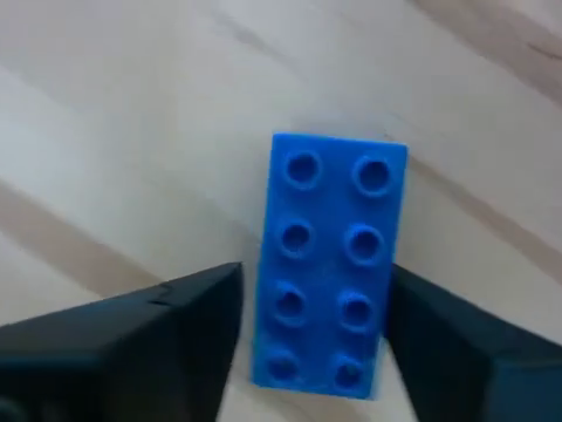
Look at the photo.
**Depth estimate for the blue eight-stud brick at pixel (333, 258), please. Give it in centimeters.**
8.7 cm

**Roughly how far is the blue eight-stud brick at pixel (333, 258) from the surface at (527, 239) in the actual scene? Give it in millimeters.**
61 mm

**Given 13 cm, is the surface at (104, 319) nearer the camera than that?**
yes

